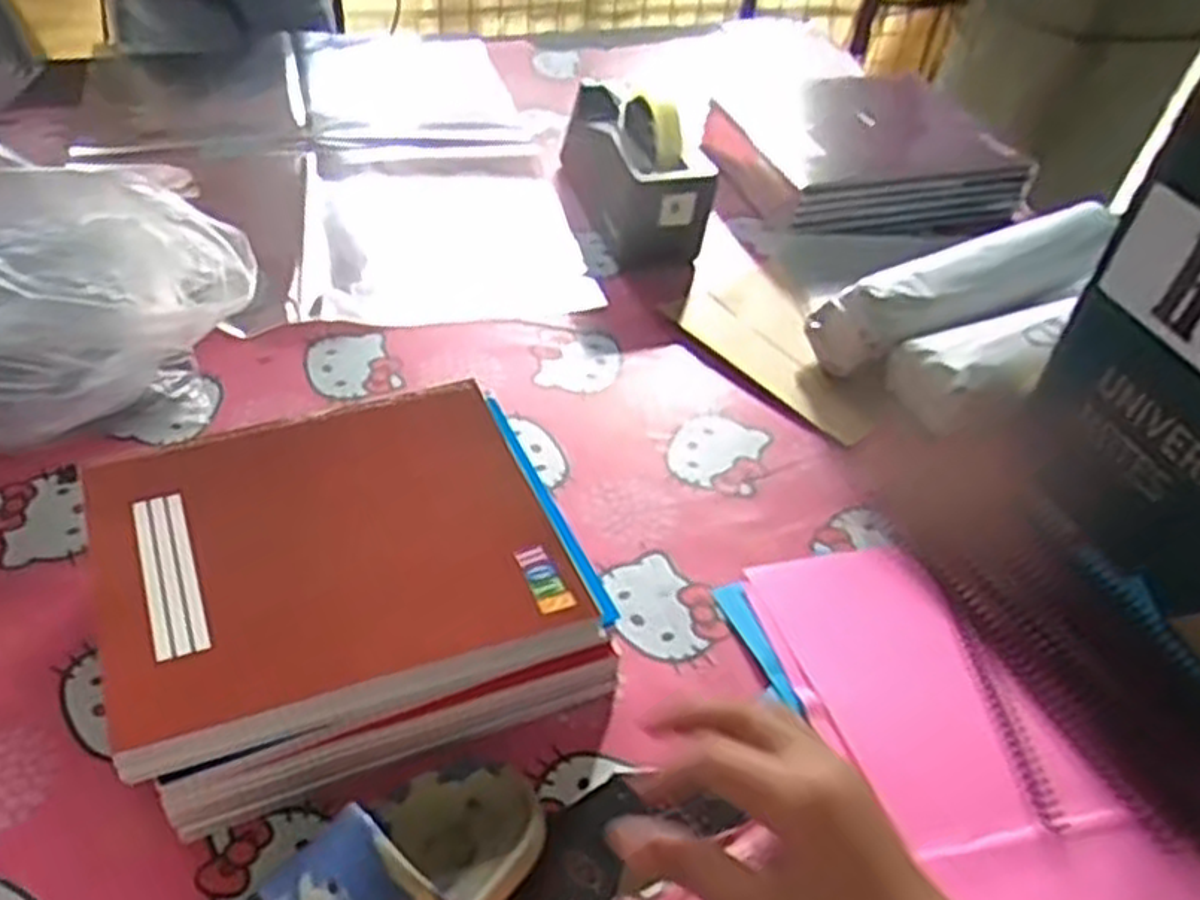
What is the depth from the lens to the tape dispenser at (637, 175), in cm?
92.1
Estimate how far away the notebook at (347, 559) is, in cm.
54.8
